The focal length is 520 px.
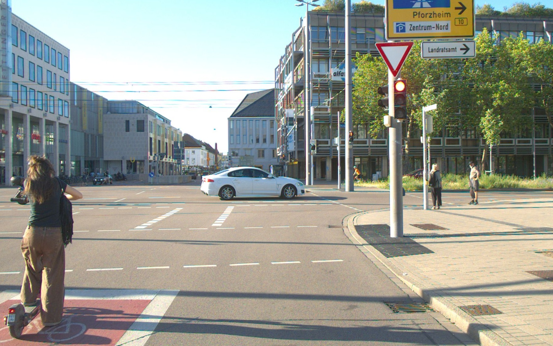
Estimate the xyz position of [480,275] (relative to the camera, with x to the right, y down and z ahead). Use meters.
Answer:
(2.81, 1.35, 7.07)

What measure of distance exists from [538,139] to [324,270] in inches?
2806

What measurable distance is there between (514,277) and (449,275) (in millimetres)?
833

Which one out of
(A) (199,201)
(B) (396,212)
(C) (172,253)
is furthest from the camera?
(A) (199,201)

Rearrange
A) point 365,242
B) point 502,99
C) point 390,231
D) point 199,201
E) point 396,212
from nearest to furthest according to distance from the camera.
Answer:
point 365,242 → point 390,231 → point 396,212 → point 199,201 → point 502,99

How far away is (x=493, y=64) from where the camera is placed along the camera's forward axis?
6944cm

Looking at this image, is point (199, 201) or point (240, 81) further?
point (240, 81)

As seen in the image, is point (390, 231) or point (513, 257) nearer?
point (513, 257)

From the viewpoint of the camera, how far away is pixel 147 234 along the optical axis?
11.8 meters

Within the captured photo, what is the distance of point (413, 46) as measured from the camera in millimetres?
11062

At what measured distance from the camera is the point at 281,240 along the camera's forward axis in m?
10.9

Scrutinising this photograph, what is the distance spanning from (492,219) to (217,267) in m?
9.14

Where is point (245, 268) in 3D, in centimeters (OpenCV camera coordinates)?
(-47, 137, 780)

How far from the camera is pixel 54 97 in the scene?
3164 inches

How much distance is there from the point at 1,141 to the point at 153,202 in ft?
189

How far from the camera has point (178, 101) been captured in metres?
33.5

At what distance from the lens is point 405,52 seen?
11130 mm

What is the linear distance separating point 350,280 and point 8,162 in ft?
224

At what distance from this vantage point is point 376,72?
57.2 m

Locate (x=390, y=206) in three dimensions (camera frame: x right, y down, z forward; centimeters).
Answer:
(447, 125, 2021)

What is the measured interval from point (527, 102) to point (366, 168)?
23.2m

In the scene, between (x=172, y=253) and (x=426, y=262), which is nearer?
(x=426, y=262)

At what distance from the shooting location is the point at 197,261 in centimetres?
842
